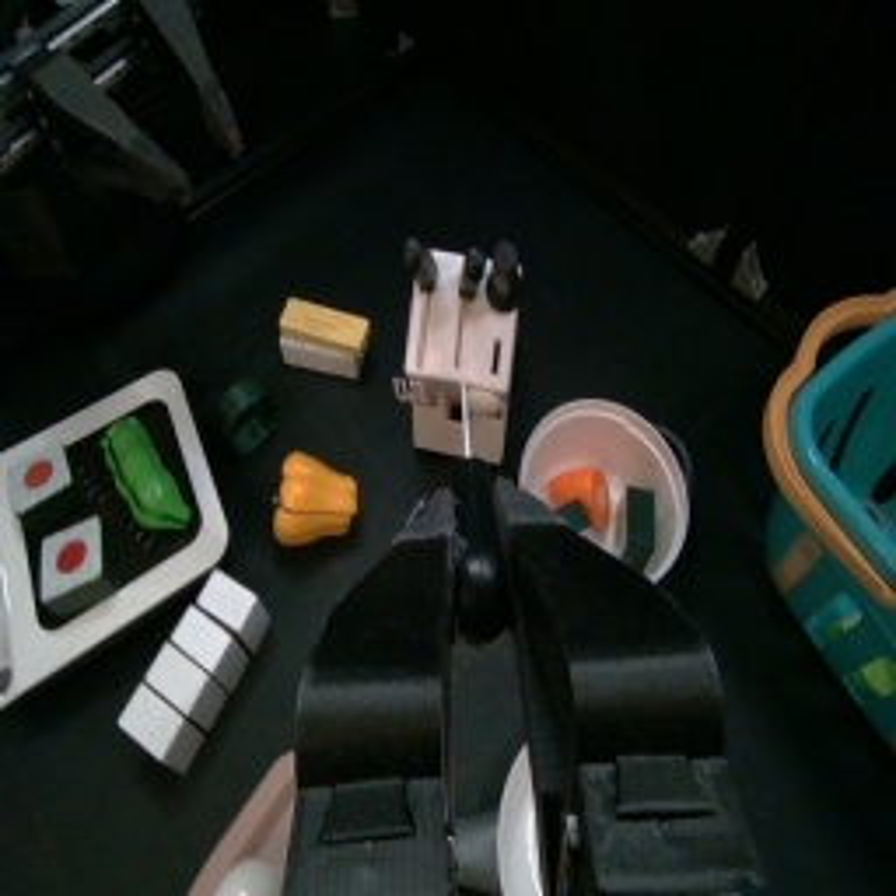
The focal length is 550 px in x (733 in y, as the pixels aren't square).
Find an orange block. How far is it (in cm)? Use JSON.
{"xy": [323, 337], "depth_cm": 45.6}
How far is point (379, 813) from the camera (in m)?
0.068
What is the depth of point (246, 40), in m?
0.734
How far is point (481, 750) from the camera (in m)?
0.348
